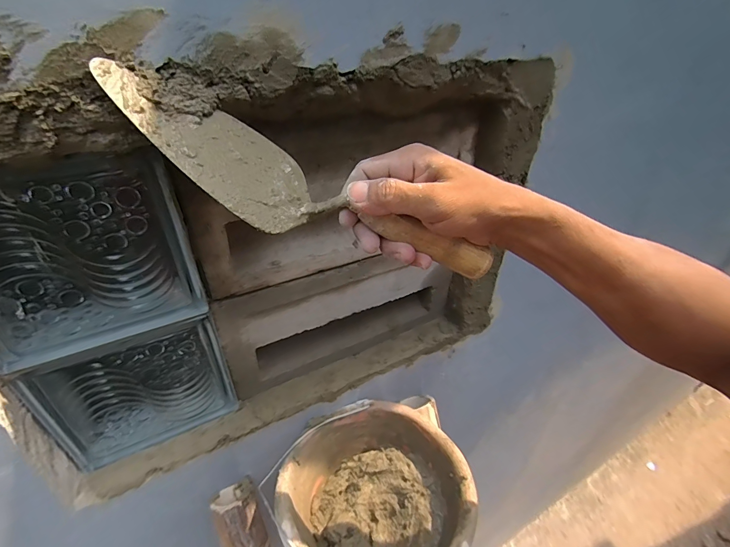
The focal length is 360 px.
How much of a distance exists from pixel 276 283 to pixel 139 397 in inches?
8.48

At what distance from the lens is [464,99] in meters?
0.420

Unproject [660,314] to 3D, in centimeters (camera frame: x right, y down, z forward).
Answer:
(23.2, 3.2, 28.2)

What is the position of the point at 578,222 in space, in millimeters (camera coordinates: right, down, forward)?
(160, -38, 269)

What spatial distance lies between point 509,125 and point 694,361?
311mm

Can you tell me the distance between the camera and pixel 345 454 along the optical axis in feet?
1.986

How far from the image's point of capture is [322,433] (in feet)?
1.834

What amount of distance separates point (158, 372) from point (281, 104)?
1.104 ft

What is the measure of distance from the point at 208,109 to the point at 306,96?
88 millimetres

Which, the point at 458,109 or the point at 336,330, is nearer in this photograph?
the point at 458,109

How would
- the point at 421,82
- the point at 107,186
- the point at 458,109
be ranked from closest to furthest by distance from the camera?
the point at 107,186, the point at 421,82, the point at 458,109

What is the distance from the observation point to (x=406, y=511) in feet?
1.730

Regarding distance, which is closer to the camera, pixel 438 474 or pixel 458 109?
pixel 458 109

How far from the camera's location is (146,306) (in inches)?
14.92

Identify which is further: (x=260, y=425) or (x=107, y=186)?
(x=260, y=425)

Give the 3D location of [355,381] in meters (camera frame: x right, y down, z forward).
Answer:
(-0.016, 0.173, 0.573)

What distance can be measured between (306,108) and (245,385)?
39.0 centimetres

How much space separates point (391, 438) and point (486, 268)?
0.415 m

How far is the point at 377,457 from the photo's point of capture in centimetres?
57.7

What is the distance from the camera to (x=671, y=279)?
27.3 centimetres

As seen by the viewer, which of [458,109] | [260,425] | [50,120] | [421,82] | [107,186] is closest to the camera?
[50,120]

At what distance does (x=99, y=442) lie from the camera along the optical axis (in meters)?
0.438

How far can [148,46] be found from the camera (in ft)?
0.784
